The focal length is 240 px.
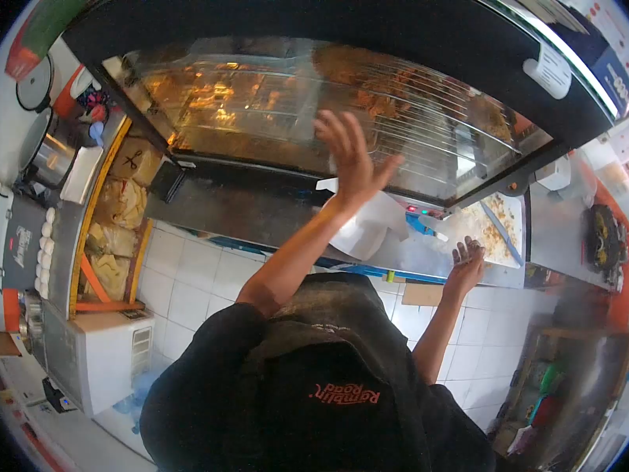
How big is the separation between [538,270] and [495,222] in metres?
1.522

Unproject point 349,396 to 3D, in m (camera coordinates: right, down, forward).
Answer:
(0.035, 0.171, 0.215)

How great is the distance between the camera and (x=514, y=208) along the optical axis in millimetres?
741

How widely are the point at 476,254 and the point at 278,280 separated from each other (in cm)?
41.7

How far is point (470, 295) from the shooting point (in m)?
1.524

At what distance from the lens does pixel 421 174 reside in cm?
59.9

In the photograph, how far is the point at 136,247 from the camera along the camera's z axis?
1305mm

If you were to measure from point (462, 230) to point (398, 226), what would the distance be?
0.163 meters

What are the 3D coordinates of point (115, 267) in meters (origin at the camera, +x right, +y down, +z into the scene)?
(-1.218, 0.202, 1.102)

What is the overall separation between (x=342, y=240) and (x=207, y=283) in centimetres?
116.0

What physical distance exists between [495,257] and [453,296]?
45.7 cm

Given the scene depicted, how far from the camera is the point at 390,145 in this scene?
62.3 centimetres

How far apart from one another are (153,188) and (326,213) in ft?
2.542

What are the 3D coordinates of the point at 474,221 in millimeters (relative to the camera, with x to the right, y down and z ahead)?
(391, -33, 501)

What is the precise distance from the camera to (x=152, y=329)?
1331 mm

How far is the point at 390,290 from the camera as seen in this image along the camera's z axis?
1571 millimetres

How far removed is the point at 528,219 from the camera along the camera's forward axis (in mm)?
758

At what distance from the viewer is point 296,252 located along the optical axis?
418mm
